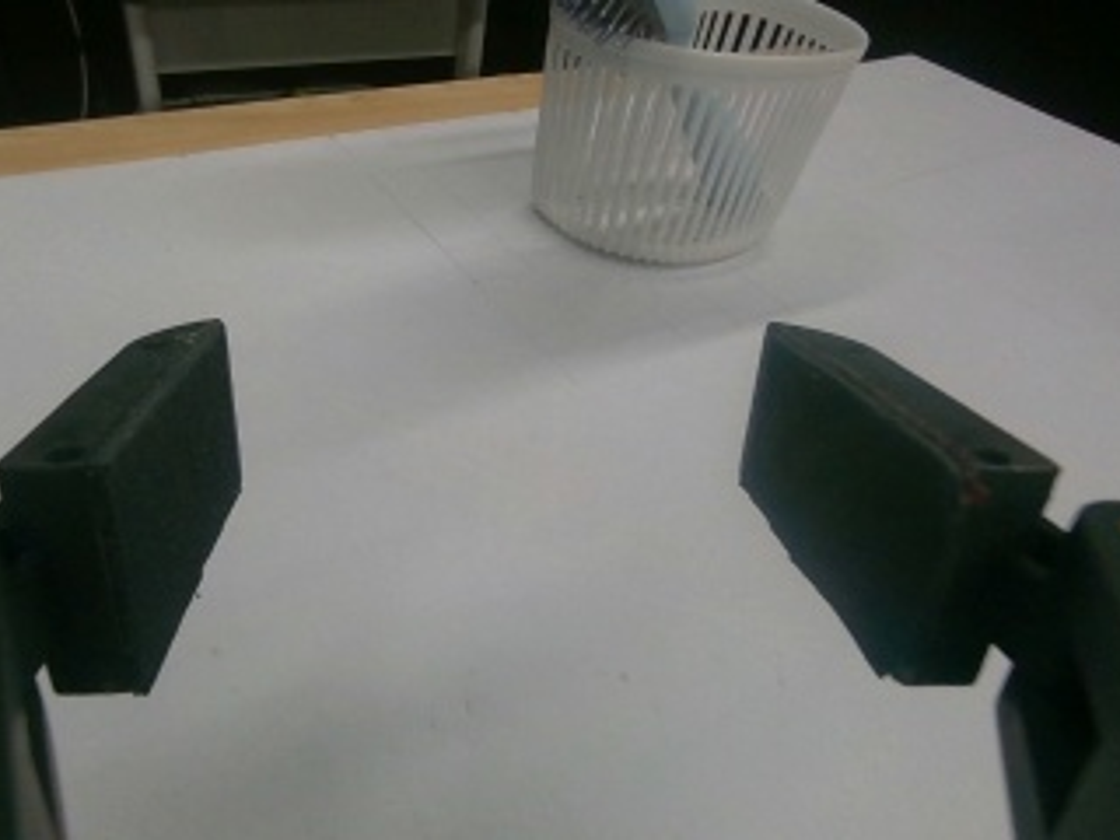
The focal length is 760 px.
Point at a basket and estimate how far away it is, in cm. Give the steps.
Pixel: (680, 124)
Edges: (540, 131), (820, 131)
Apparent size = 820 - 540 = 280 px
Real size ≈ 11.9 cm
Distance = focal length × real size / apparent size = 760 × 11.9 / 280 = 32.3 cm
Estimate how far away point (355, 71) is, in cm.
198.3
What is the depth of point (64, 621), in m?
0.076
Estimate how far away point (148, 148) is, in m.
0.418
